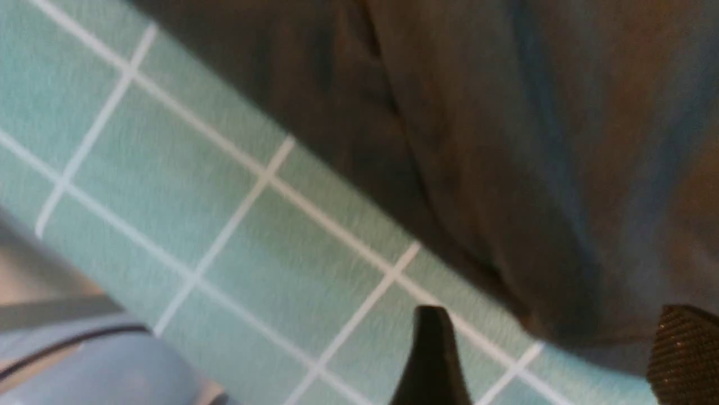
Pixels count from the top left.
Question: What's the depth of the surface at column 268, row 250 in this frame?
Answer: Seen from the camera, the surface at column 268, row 250 lies at a depth of 0.161 meters.

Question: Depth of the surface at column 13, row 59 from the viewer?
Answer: Relative to the camera, the surface at column 13, row 59 sits at a depth of 0.152 meters.

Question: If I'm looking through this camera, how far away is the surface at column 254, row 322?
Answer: Along the camera's viewing axis, the surface at column 254, row 322 is 0.168 meters out.

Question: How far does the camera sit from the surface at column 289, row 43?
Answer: The camera is separated from the surface at column 289, row 43 by 0.144 meters.

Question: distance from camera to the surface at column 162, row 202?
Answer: The estimated depth of the surface at column 162, row 202 from the camera is 0.160 meters.

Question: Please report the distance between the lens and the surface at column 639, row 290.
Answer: The surface at column 639, row 290 lies at roughly 0.153 meters from the camera.

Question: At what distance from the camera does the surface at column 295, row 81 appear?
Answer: In camera coordinates, the surface at column 295, row 81 has a depth of 0.146 meters.

